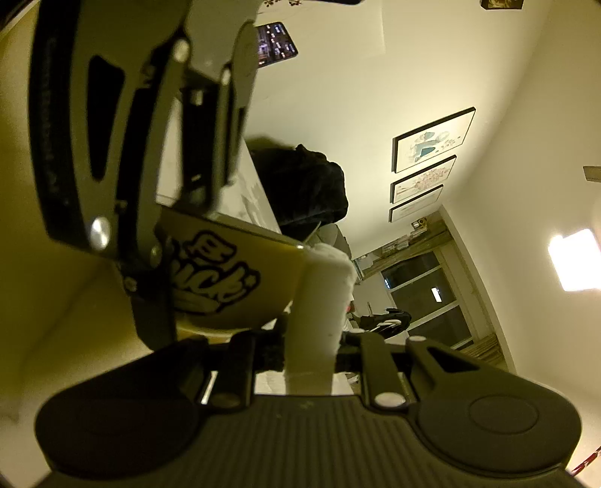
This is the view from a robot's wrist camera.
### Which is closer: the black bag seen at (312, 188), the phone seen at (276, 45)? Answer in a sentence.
It looks like the phone is nearer.

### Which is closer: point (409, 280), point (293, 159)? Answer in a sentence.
It looks like point (293, 159) is nearer.

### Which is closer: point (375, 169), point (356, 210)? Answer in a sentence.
It looks like point (375, 169) is nearer.

